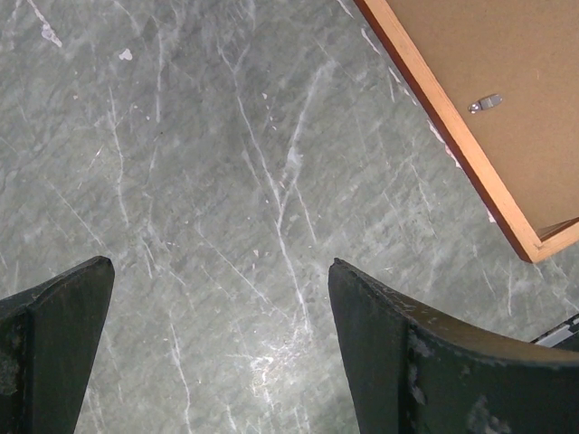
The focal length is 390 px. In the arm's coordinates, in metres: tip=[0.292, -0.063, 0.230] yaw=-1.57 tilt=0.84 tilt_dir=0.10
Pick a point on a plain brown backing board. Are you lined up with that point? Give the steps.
Plain brown backing board: at (529, 50)
Where the gripper would land if lowered straight down: (254, 226)
Error right in the image: about 0.226 m
Error up in the image: about 0.150 m
Image right, in the arm's axes = (cos(yaw), sin(yaw)) = (cos(-1.57), sin(-1.57)) = (0.001, -1.000)
Image up, in the arm's axes = (-sin(yaw), cos(yaw)) = (1.000, 0.001)
Move = error right * image right + error up * image up = 0.226 * (0.001, -1.000) + 0.150 * (1.000, 0.001) = (0.150, -0.226) m
Goal = tip + move = (0.292, -0.063) + (0.150, -0.226) = (0.442, -0.289) m
Length of the move = sqrt(0.150^2 + (-0.226)^2) = 0.271 m
Lined up (within 0.02 m)? 0.271 >= 0.02, so no
